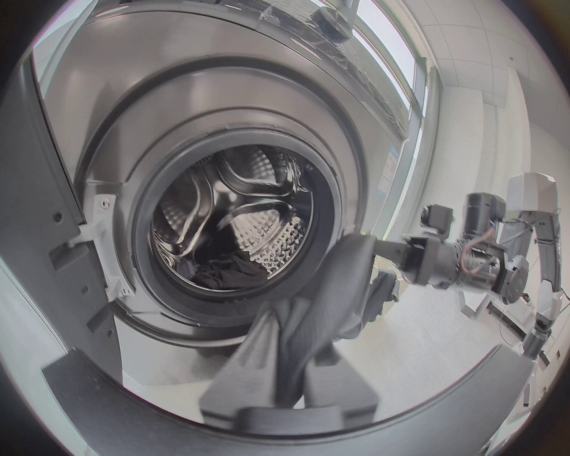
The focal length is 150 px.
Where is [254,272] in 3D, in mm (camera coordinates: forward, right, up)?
(337, -67, -98)

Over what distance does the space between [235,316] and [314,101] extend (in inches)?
14.07

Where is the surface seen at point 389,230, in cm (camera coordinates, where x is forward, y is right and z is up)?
(175.7, 135.8, -2.7)

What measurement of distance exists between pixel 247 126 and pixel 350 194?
20.7 centimetres

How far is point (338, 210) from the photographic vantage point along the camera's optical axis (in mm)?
258

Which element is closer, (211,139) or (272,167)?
(211,139)

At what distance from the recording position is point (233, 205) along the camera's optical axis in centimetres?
44.4

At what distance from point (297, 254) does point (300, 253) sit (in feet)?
0.035

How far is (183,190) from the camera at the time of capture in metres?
0.365

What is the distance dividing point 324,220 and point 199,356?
0.384 m

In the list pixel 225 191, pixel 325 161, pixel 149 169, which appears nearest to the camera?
pixel 149 169

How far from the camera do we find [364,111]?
18.4 cm

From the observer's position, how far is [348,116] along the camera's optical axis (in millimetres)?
177

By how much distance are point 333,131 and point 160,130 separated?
0.667 feet

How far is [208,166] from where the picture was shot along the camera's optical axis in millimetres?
366

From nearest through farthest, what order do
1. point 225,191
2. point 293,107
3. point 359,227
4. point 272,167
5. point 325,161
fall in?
point 293,107, point 325,161, point 359,227, point 225,191, point 272,167

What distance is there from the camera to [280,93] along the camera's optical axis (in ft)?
0.438

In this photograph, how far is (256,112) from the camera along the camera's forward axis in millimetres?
134

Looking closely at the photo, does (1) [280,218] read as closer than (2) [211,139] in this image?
No

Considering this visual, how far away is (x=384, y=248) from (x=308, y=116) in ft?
0.600

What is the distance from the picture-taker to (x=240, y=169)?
16.57 inches

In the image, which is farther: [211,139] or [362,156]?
[362,156]

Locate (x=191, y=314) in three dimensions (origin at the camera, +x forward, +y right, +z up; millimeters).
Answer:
(199, -146, -134)
